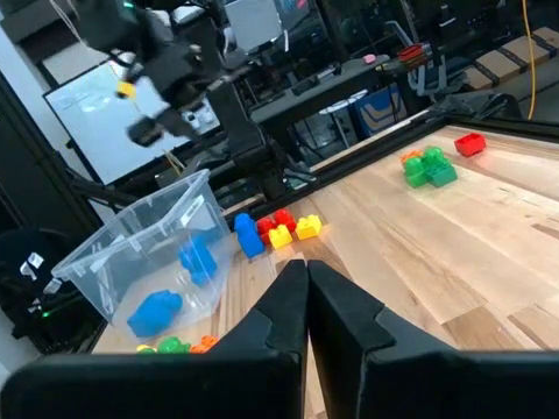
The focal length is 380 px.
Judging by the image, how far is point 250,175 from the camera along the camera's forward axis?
752 millimetres

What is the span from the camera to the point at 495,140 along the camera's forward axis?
1.944 feet

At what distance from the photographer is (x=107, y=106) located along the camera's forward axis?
3.320 metres

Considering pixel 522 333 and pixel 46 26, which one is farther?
pixel 46 26

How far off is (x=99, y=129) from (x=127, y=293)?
3.270 m

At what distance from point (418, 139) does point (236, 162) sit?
0.370 meters

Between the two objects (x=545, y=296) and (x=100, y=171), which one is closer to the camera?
(x=545, y=296)

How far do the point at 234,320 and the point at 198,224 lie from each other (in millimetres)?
165

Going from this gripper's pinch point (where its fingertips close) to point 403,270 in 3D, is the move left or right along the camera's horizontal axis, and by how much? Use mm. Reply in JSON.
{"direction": "right", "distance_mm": 123}

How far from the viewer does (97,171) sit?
134.92 inches

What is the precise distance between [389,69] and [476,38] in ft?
5.664

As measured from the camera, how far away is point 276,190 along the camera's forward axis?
0.767 metres

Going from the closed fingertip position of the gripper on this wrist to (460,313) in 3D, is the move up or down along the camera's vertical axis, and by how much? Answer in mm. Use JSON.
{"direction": "down", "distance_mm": 69}

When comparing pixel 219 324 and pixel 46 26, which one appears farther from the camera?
pixel 46 26

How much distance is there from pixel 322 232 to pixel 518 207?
0.261 metres

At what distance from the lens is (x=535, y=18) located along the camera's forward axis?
11.632 ft

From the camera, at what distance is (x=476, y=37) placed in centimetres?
232.5

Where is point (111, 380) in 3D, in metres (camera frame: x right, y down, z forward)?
(-0.016, 0.016, 0.035)

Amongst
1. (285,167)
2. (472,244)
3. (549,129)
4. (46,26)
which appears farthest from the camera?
(46,26)

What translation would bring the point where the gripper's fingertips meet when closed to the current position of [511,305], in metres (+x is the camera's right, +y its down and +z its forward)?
(0.177, 0.058, 0.194)

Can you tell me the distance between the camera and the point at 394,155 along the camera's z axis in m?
0.745

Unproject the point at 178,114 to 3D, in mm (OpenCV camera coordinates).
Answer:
(-127, -119, 471)

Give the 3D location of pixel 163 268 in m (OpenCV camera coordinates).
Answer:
(-0.163, 0.082, 0.527)

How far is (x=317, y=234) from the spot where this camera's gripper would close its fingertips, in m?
0.473

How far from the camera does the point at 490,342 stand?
0.282m

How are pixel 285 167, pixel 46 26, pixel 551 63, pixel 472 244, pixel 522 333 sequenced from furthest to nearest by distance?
pixel 551 63, pixel 46 26, pixel 285 167, pixel 472 244, pixel 522 333

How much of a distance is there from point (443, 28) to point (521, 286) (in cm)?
232.0
